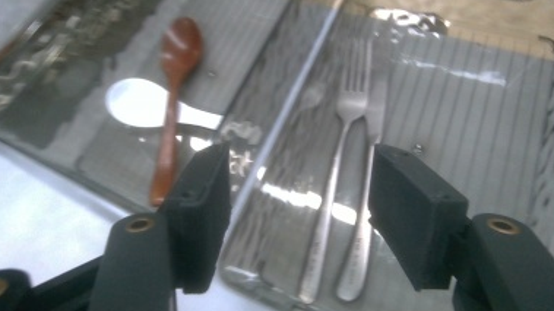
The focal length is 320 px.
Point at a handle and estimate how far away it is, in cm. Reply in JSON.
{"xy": [313, 267], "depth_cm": 21.0}
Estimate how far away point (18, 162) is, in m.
0.291
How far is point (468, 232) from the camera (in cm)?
6.7
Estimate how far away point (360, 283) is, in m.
0.201
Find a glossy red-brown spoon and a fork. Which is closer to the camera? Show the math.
Glossy red-brown spoon: at (181, 40), depth ≈ 28.4 cm
Fork: at (353, 98), depth ≈ 25.6 cm
Compare the depths: 25.6 < 28.4
Closer: fork
